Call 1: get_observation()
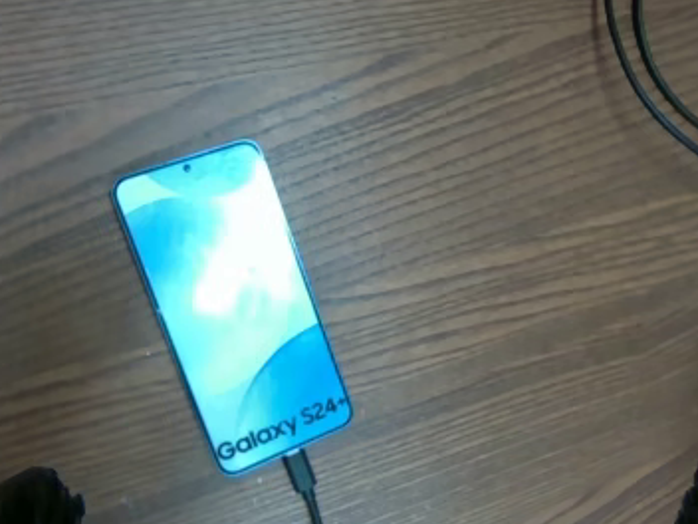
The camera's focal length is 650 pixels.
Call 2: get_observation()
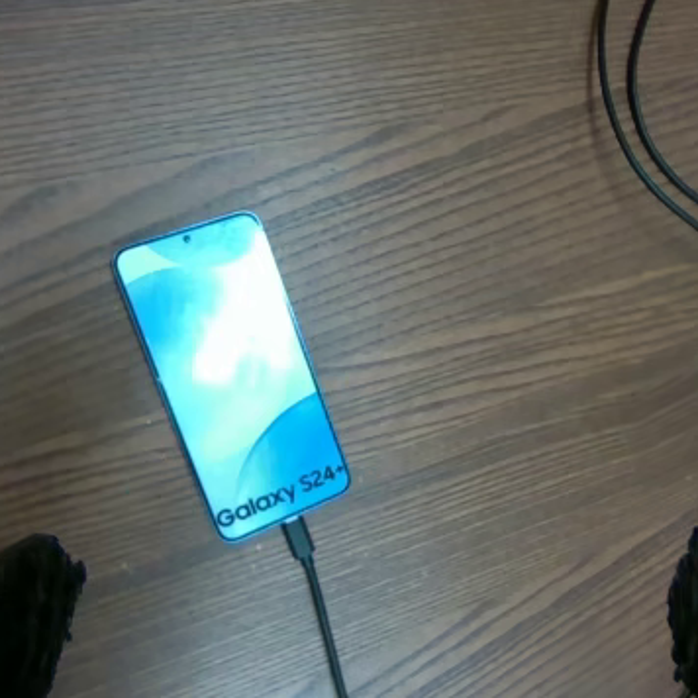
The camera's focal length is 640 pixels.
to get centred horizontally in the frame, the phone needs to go right.
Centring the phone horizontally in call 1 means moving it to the right.
